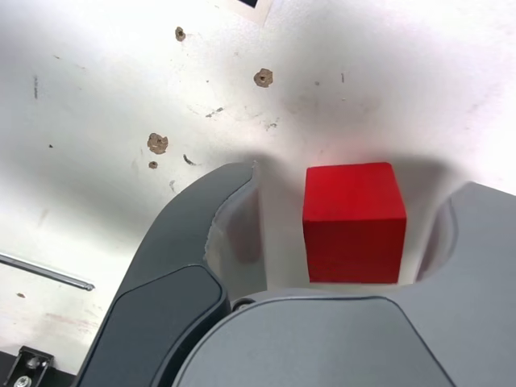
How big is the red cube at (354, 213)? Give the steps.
Actual size ≈ 5.4 cm
Opposite edges: (354, 164), (354, 282)
Apparent size = 282 − 164 = 118 px
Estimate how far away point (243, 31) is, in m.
0.124
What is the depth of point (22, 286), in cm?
27.2
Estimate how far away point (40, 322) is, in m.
0.309
